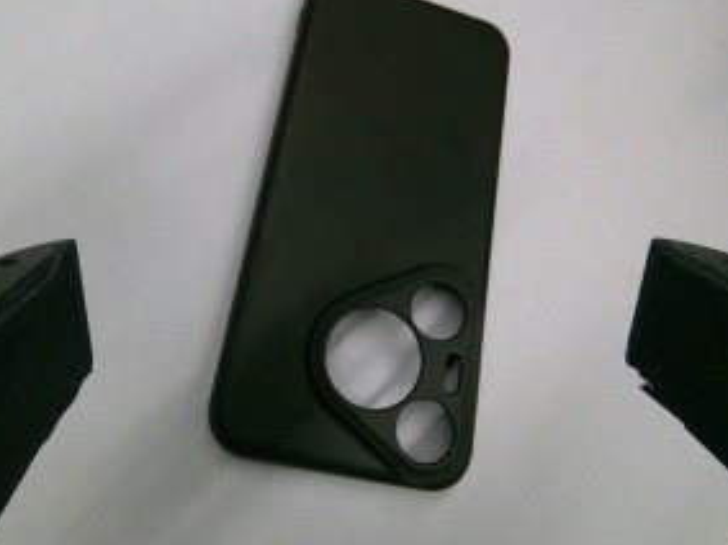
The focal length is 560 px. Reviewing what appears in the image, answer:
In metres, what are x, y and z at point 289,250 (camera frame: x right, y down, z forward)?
(-0.023, -0.007, 0.165)

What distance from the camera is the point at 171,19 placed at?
18.2 cm

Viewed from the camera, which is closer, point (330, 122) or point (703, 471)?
point (330, 122)

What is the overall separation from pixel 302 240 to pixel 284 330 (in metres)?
0.028

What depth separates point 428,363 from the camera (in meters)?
0.168

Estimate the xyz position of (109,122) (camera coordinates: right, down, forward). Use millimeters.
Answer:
(-79, -47, 167)

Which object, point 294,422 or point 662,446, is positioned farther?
point 662,446

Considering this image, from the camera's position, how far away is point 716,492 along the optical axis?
206mm

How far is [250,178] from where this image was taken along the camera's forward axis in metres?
0.178

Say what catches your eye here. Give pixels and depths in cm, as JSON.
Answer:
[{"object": "case", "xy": [384, 194], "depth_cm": 17.9}]

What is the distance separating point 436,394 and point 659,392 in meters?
0.092

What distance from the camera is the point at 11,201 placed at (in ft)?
0.502

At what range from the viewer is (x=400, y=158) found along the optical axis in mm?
184

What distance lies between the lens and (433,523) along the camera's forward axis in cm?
17.1

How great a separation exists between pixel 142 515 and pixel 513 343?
4.97 inches

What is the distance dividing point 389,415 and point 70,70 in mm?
144

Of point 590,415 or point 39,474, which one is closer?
point 39,474

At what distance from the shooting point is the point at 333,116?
180 mm
